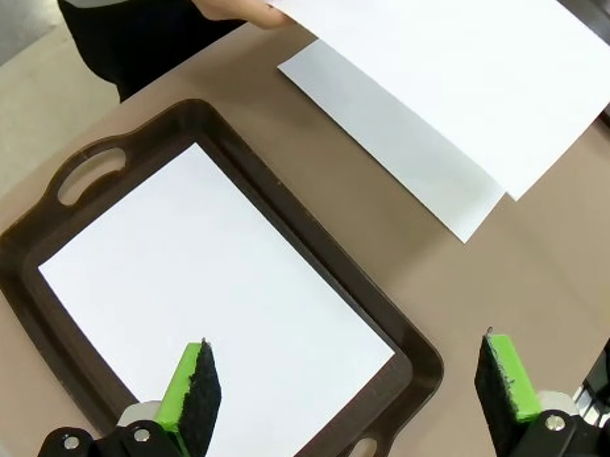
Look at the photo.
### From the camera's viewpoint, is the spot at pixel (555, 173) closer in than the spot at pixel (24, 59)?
yes

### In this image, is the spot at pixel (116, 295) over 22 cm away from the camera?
yes

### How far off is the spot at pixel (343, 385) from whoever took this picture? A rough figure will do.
About 44 cm from the camera.

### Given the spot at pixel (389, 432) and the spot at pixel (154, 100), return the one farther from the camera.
I think the spot at pixel (154, 100).

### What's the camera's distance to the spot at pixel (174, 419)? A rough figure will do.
Maybe 11 cm.

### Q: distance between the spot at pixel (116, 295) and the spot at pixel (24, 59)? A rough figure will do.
Roughly 151 cm.

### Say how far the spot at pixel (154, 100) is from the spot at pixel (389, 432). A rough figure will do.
Somewhere around 42 cm.

